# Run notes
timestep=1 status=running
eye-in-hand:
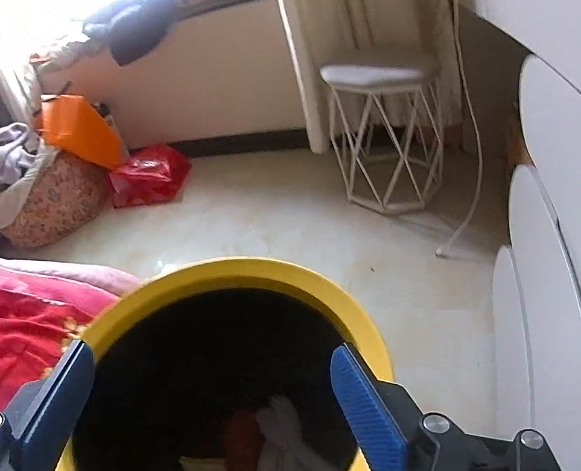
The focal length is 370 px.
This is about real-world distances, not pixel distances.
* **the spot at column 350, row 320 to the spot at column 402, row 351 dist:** 23.4 inches
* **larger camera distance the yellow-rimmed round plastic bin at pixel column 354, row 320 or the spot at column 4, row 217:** the spot at column 4, row 217
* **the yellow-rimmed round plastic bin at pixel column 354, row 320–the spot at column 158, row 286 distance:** 7.1 inches
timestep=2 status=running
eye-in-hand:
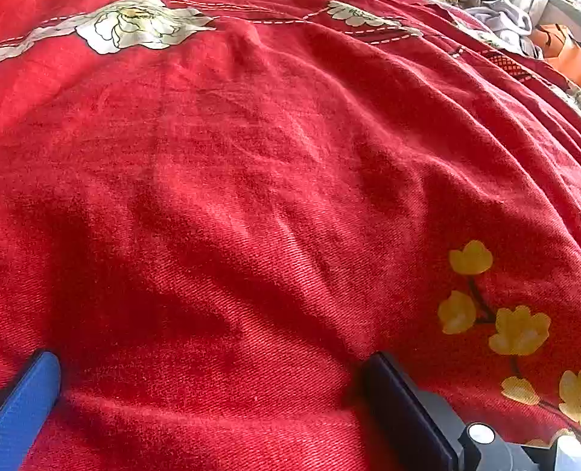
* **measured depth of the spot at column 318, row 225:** 4.7 inches
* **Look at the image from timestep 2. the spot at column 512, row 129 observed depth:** 7.1 inches
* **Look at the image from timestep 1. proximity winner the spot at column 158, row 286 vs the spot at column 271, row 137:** the spot at column 158, row 286
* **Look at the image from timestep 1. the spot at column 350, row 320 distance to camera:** 10.3 inches
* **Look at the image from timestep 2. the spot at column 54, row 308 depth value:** 3.6 inches
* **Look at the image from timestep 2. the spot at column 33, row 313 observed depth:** 3.5 inches
